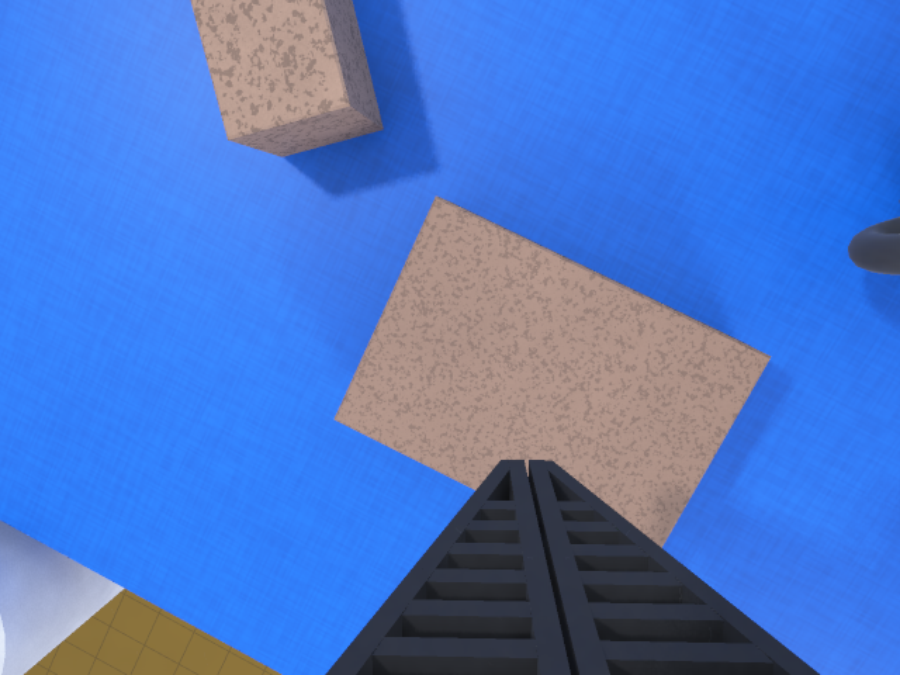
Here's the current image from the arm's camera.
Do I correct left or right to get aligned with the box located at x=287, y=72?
Left.
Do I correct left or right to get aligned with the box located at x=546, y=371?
Right.
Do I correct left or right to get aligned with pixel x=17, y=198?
Left.
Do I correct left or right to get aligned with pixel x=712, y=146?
Right.
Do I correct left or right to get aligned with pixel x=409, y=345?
Left.
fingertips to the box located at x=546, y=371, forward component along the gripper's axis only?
8.3 cm.
